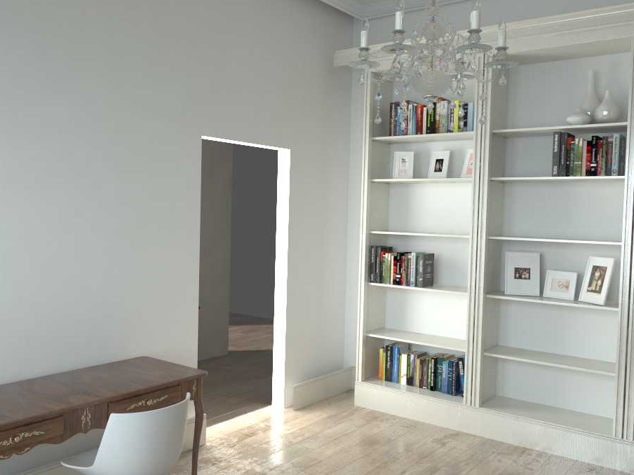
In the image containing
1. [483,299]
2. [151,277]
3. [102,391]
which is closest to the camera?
[102,391]

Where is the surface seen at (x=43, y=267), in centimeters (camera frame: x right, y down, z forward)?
(-141, 15, 320)

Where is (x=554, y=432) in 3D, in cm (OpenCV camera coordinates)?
(153, 126, 402)

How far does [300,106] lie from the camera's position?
482 centimetres

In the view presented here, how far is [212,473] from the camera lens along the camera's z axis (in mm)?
3587

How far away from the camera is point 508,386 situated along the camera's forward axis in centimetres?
459

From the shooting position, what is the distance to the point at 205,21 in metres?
4.01

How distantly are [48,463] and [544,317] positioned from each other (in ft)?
10.8

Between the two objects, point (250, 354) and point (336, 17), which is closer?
point (336, 17)

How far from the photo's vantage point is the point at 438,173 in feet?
15.6

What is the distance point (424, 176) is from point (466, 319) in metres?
1.24

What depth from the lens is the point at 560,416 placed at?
4.18 m

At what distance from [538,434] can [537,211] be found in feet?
5.01

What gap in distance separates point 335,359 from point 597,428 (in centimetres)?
215

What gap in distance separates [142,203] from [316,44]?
211cm

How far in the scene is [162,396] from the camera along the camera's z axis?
3057mm

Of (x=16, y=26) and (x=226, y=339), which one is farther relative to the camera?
(x=226, y=339)

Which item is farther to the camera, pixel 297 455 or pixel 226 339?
pixel 226 339

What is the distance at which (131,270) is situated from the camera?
363 centimetres

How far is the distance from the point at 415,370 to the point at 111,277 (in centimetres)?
245

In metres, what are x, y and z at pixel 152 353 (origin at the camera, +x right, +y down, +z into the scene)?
(-1.00, 0.71, 3.78)

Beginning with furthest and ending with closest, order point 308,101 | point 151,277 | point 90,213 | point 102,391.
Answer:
point 308,101 → point 151,277 → point 90,213 → point 102,391

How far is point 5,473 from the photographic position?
3083 mm
